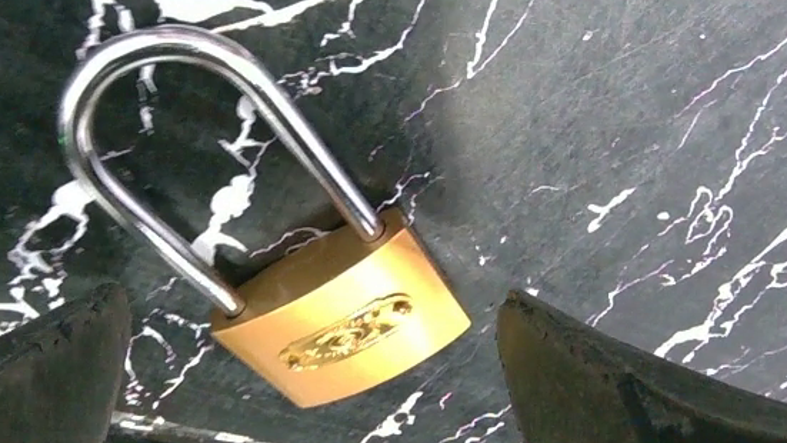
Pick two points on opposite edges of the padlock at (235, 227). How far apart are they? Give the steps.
Actual size ≈ 4.6 cm
Edges: (181, 275), (326, 148)
Size in pixels = sqrt((326 - 181)^2 + (275 - 148)^2) = 193 px
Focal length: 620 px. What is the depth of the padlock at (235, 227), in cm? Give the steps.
Distance = focal length * actual size / size in pixels = 620 * 4.6 / 193 = 14.8 cm
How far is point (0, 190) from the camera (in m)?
0.136
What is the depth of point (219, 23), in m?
0.120
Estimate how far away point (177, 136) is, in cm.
13.4
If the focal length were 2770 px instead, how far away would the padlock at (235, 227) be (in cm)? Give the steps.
Distance = focal length * actual size / size in pixels = 2770 * 4.6 / 193 = 66.0 cm
